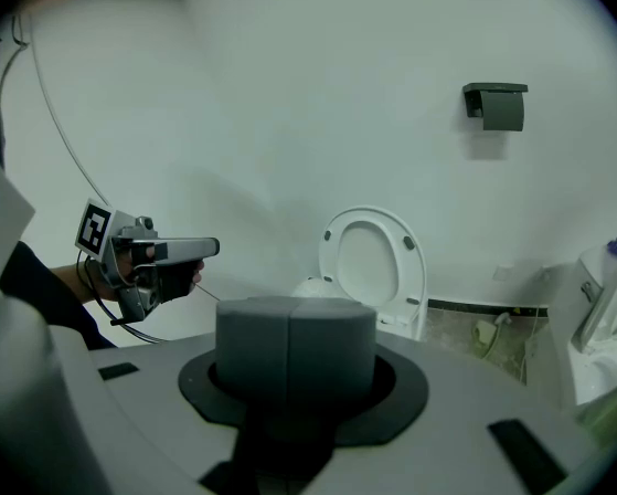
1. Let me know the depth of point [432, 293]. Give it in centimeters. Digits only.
80.7
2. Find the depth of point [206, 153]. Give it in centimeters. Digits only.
73.8
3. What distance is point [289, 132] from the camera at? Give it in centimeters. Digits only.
71.2
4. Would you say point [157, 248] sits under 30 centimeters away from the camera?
yes
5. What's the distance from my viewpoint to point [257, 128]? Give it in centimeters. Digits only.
75.5
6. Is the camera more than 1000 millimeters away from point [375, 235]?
no
